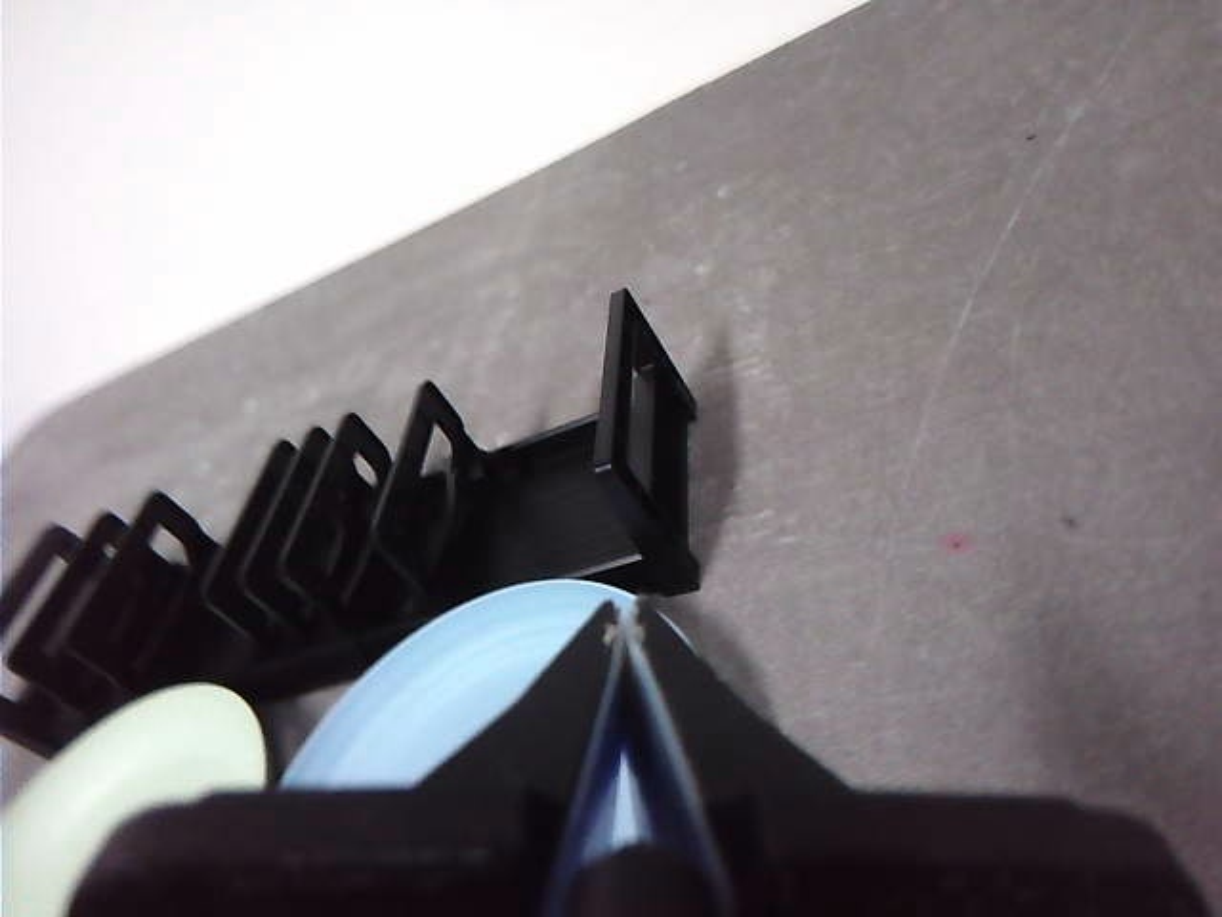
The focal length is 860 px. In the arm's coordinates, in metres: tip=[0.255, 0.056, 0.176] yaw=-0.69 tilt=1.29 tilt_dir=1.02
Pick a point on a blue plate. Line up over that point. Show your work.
Blue plate: pixel (468, 679)
Going straight down, the gripper lands: below the picture
Gap right in the picture ~ -0.152 m
Gap up in the picture ~ 0.145 m
Picture right, in the arm's axes = (cos(yaw), sin(yaw)) = (cos(-0.69), sin(-0.69)) = (0.771, -0.637)
Picture up, in the arm's axes = (-sin(yaw), cos(yaw)) = (0.637, 0.771)
Move = gap right * picture right + gap up * picture up = -0.152 * (0.771, -0.637) + 0.145 * (0.637, 0.771) = (-0.025, 0.209) m
Goal = tip + move = (0.255, 0.056) + (-0.025, 0.209) = (0.230, 0.265) m
Length of the move = sqrt((-0.025)**2 + 0.209**2) = 0.210 m
Lined up before the move (within 0.02 m)? 0.210 >= 0.02, so no
